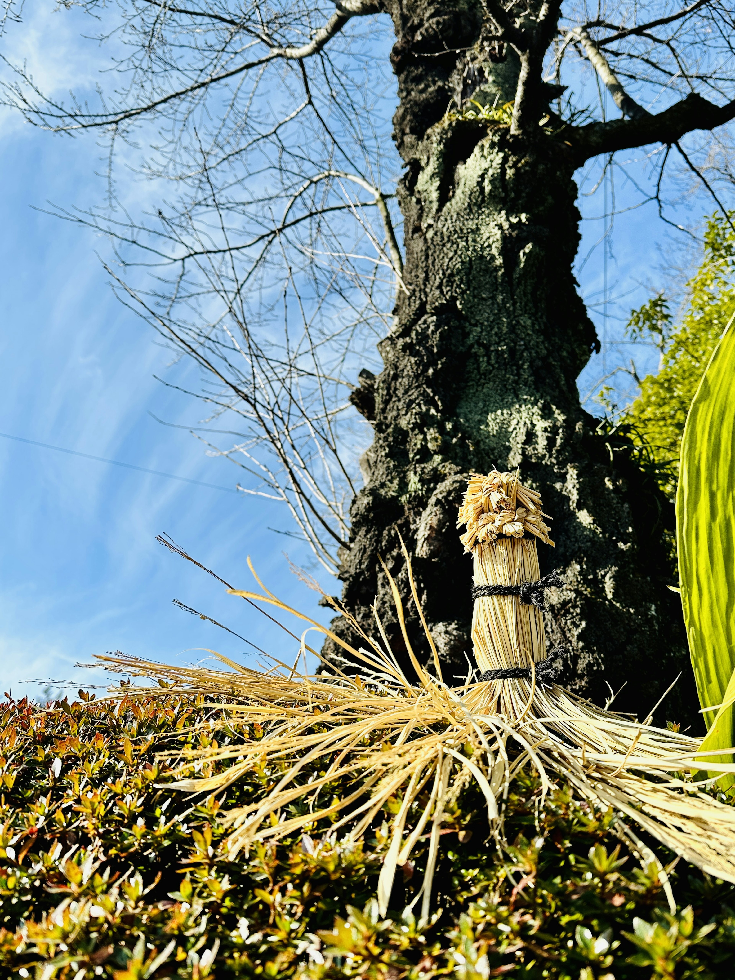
The estimated depth of the bare branch at pixel (609, 76) from the camera is 2.76m.
To grasp the bare branch at pixel (609, 76), the gripper must open about 0.04m.
